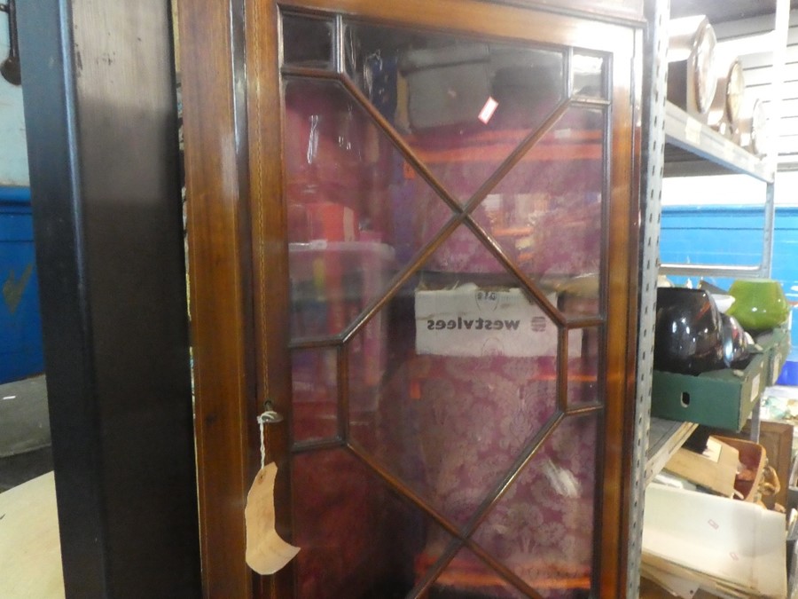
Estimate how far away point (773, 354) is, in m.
1.148
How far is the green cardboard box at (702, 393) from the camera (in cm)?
78.5
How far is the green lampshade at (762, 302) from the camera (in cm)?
125.2
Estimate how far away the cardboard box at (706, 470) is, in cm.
120.8
